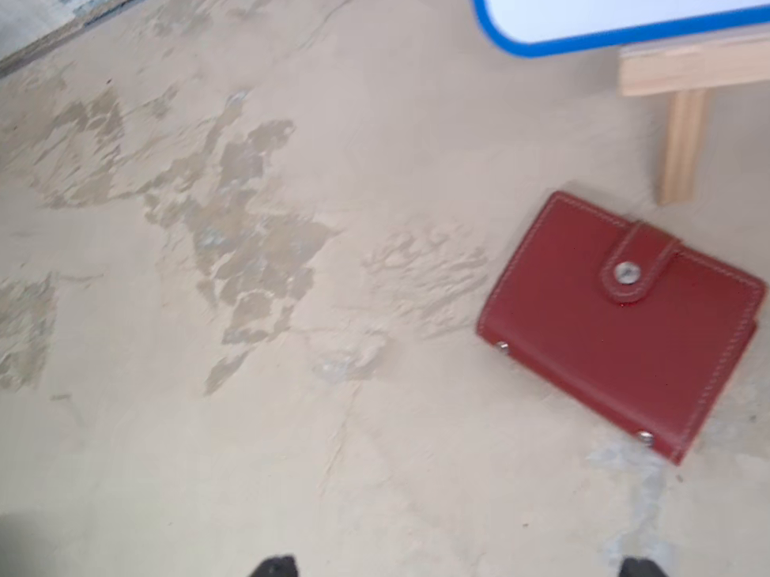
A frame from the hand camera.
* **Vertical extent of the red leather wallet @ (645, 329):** 2 centimeters.
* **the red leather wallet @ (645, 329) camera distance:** 23 centimeters.
